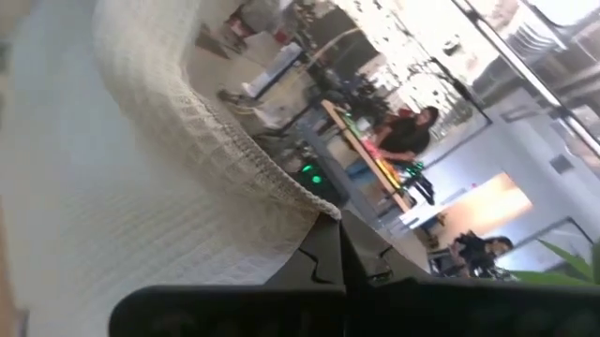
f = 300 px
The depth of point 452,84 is 327.5 centimeters.
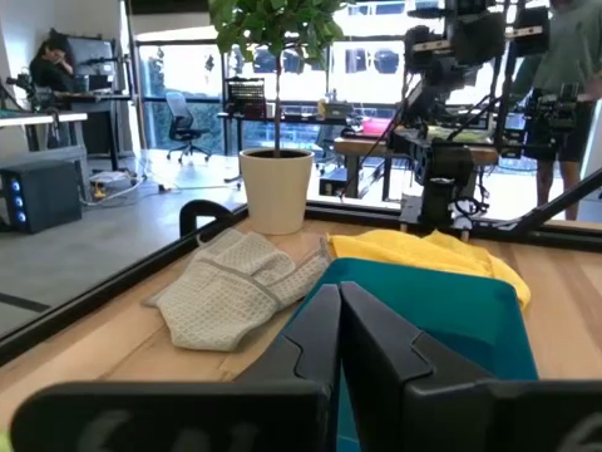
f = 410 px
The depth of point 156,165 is 460.8 centimeters.
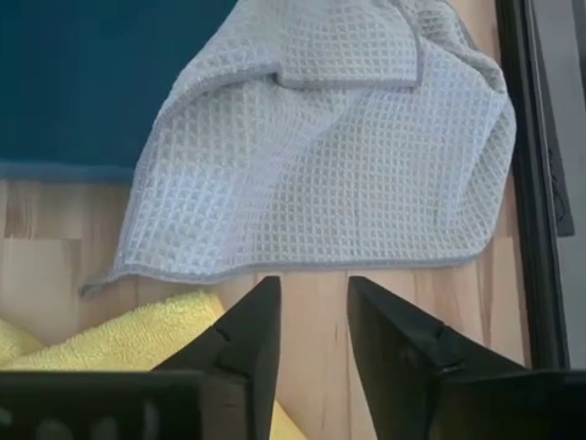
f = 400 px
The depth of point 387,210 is 32.3 centimeters.
